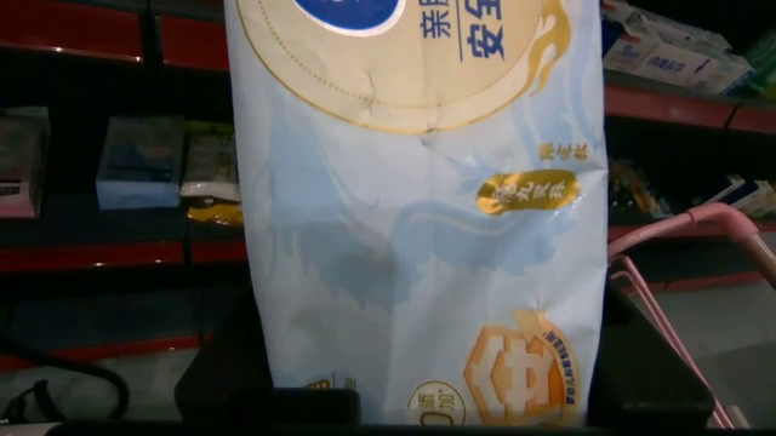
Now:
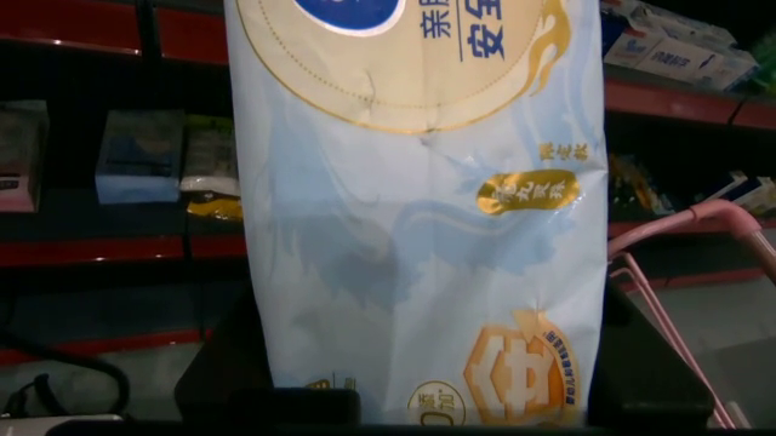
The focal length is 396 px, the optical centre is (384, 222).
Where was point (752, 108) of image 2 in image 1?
[748, 112]
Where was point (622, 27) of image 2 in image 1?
[617, 33]
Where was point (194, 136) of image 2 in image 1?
[194, 141]
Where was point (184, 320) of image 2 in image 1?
[184, 325]
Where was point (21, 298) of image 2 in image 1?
[20, 304]
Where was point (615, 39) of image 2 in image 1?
[611, 44]
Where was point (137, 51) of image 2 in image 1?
[138, 58]
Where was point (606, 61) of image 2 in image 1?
[604, 64]
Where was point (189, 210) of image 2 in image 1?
[190, 215]
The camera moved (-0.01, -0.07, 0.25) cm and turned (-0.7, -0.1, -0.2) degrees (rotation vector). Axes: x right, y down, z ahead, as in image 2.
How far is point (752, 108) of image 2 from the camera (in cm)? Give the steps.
In image 1: (748, 112)
Lens distortion: small
Without the rotation = (748, 112) rotated by (0.7, 0.1, 0.2) degrees = (751, 108)
Shift in x = 751 - 752 = -1 px, too small to triangulate
Depth: about 64.4 cm
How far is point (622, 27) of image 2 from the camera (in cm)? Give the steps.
In image 1: (617, 33)
Lens distortion: small
Without the rotation = (617, 33) rotated by (0.7, 0.1, 0.2) degrees = (620, 28)
Shift in x = 620 - 622 = -2 px, too small to triangulate
Depth: about 51.1 cm
